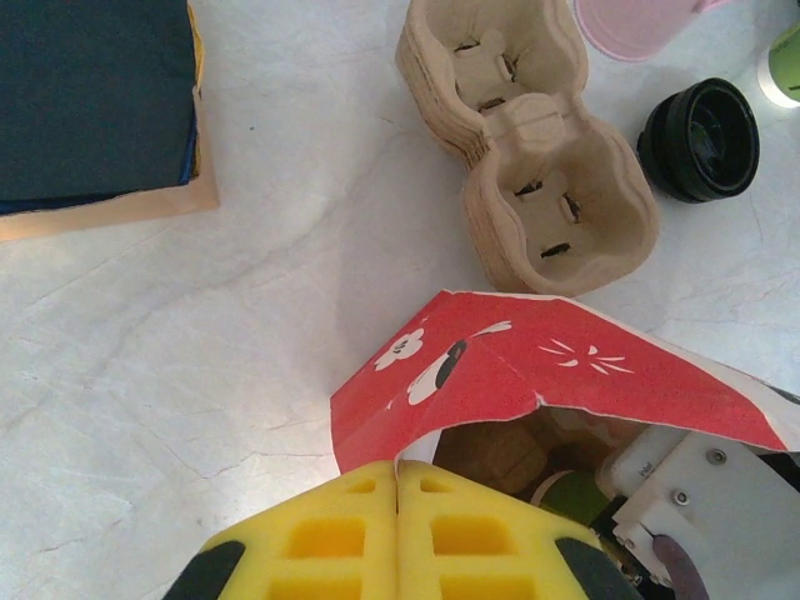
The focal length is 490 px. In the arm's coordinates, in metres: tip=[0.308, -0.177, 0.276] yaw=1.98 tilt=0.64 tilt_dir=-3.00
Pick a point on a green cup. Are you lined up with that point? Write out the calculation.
Green cup: at (578, 494)
Going straight down, the gripper lands at: (325, 409)
Gap right in the image: about 0.137 m
Gap up in the image: about -0.045 m
Image right, in the arm's axes = (cos(yaw), sin(yaw)) = (cos(1.98), sin(1.98)) = (-0.398, 0.917)
Image up, in the arm's axes = (-sin(yaw), cos(yaw)) = (-0.917, -0.398)
Move = gap right * image right + gap up * image up = 0.137 * (-0.398, 0.917) + (-0.045) * (-0.917, -0.398) = (-0.013, 0.144) m
Goal = tip + move = (0.308, -0.177) + (-0.013, 0.144) = (0.295, -0.033) m
Length of the move = sqrt((-0.013)^2 + 0.144^2) = 0.145 m
Lined up (within 0.02 m)? 0.145 >= 0.02, so no
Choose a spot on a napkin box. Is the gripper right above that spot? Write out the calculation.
Napkin box: at (94, 113)
Going straight down, the gripper lands at: (325, 409)
Gap right in the image: about -0.144 m
Gap up in the image: about 0.181 m
Image right, in the arm's axes = (cos(yaw), sin(yaw)) = (cos(1.98), sin(1.98)) = (-0.398, 0.917)
Image up, in the arm's axes = (-sin(yaw), cos(yaw)) = (-0.917, -0.398)
Move = gap right * image right + gap up * image up = -0.144 * (-0.398, 0.917) + 0.181 * (-0.917, -0.398) = (-0.109, -0.204) m
Goal = tip + move = (0.308, -0.177) + (-0.109, -0.204) = (0.199, -0.381) m
Length of the move = sqrt((-0.109)^2 + (-0.204)^2) = 0.231 m
Lined up (within 0.02 m)? 0.231 >= 0.02, so no
